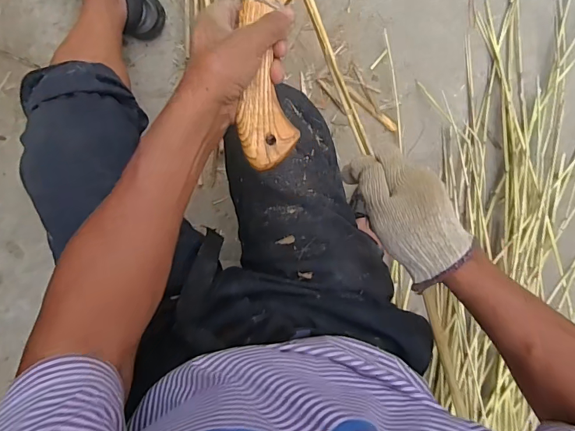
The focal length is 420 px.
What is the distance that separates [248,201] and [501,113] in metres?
0.651

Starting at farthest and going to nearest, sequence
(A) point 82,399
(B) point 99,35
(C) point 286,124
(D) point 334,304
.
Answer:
(B) point 99,35 → (D) point 334,304 → (C) point 286,124 → (A) point 82,399

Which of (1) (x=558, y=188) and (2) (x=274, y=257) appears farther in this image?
(1) (x=558, y=188)

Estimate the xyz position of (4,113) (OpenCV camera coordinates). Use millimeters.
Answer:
(-590, -214, 866)

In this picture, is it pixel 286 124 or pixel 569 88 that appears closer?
pixel 286 124

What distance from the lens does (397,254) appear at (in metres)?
0.395

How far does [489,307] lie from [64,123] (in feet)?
1.595

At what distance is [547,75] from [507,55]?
9.6 centimetres

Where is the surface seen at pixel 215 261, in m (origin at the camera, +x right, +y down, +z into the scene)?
(-0.093, 0.059, 0.552)

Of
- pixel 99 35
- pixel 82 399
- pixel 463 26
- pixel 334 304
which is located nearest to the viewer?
pixel 82 399

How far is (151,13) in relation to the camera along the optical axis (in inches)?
31.72

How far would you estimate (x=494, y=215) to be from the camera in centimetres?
92.6

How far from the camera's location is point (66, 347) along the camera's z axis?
321 mm

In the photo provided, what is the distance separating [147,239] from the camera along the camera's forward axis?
1.098 feet

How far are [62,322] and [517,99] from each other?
935mm

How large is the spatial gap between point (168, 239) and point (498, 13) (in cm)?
91.7

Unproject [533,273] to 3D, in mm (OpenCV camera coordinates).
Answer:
(491, 113, 838)

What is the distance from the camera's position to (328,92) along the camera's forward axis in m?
0.880

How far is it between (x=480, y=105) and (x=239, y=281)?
70.6 centimetres

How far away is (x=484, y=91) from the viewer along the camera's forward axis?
0.905 meters

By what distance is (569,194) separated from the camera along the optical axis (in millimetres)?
900

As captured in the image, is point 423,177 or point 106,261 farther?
point 423,177

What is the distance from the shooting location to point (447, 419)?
1.086 ft
